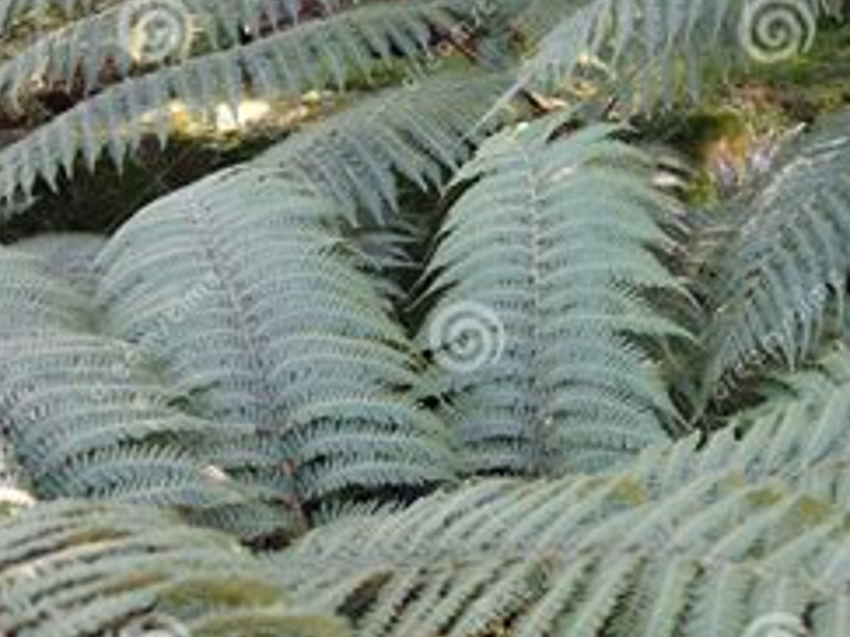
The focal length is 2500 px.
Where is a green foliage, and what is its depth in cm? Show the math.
Pixel: (554, 302)
Opposite edges: (547, 470), (557, 117)
Apparent span = √((557 − 547)² + (470 − 117)²) = 353 px
Physical span ≈ 44.5 cm
Depth = focal length × physical span ÷ apparent span = 2500 × 44.5 ÷ 353 = 315.2 cm
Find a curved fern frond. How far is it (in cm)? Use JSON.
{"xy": [764, 600], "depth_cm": 244.1}
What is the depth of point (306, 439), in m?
3.059
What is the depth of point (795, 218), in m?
3.289
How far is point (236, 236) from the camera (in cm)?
321.7
